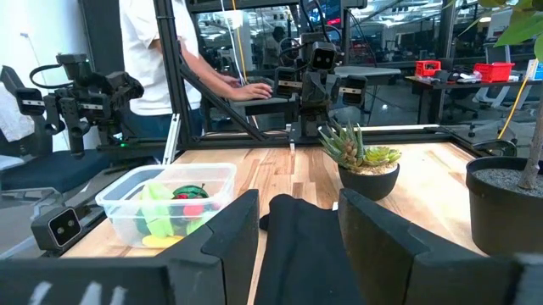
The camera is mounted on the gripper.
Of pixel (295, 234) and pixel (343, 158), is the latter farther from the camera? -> Yes
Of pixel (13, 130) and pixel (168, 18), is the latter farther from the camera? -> No
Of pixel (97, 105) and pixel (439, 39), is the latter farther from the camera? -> Yes
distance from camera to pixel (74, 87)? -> 65.6 cm
